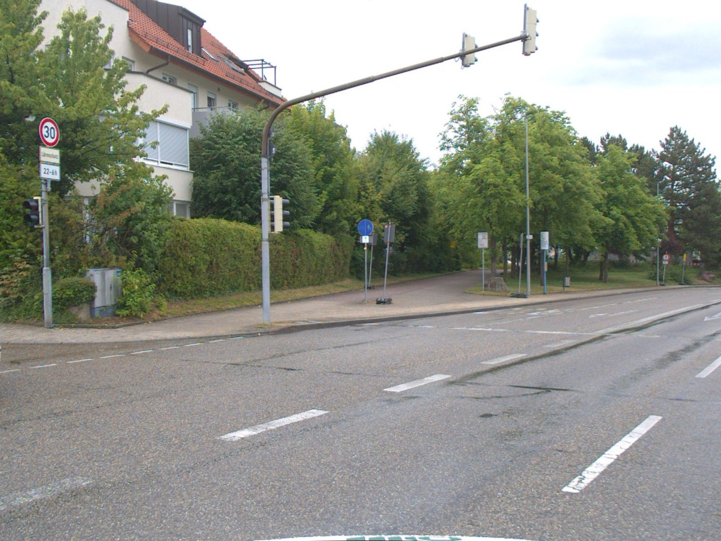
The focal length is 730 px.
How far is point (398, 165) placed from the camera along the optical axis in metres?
47.4

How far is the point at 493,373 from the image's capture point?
34.1 feet

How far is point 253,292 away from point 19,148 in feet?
30.1

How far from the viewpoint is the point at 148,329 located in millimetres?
16485

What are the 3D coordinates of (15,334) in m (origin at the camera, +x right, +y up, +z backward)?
(-4.12, -0.73, -8.74)

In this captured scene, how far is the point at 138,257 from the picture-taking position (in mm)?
18206

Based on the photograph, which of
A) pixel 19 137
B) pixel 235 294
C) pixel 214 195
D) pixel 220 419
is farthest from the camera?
pixel 214 195

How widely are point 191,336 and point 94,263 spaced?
3598mm

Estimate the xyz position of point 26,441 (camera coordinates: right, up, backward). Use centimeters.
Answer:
(-302, -147, -662)

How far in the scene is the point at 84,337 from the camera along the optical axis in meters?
15.1

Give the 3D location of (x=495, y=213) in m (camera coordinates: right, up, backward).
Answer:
(6.59, 2.64, -35.53)

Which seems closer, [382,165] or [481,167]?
[481,167]

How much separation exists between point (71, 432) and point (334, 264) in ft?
96.9

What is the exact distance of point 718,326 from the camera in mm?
18285

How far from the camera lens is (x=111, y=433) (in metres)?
6.87

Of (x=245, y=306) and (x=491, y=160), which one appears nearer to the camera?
(x=245, y=306)

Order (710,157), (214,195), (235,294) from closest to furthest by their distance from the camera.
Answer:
(235,294)
(214,195)
(710,157)

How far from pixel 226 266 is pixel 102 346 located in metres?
10.0

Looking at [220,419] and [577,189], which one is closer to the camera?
[220,419]

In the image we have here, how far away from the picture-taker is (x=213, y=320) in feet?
61.6

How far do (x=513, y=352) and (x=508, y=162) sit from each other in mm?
24732

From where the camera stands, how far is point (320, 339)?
1538 cm

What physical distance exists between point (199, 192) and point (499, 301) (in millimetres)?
13395
